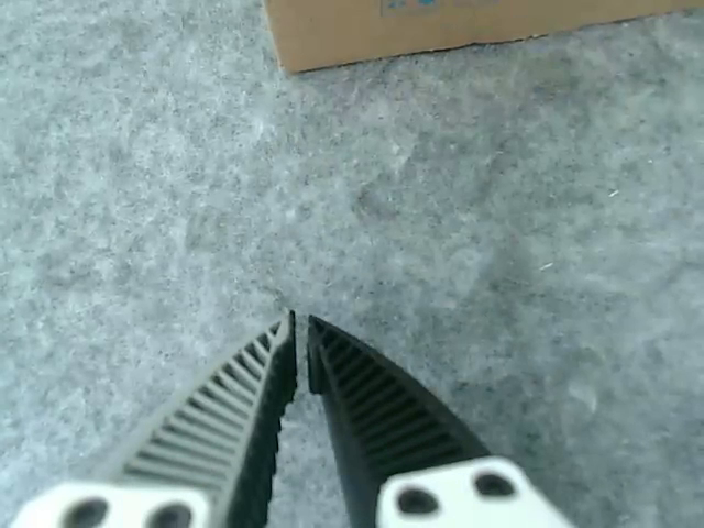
How far into the scene is pixel x=453, y=385, counting from the camera?
a. 15 cm b. 33 cm
a. 15 cm
Pixel x=37, y=144 vs pixel x=56, y=453: how much deeper into the scene is the first (centimeters)? Round it.
3 cm
What is the distance between the camera and pixel x=350, y=161?
a. 37 cm b. 17 cm c. 81 cm
b. 17 cm
How far does the camera sit from pixel x=381, y=176?
a. 11 cm b. 27 cm c. 17 cm
c. 17 cm
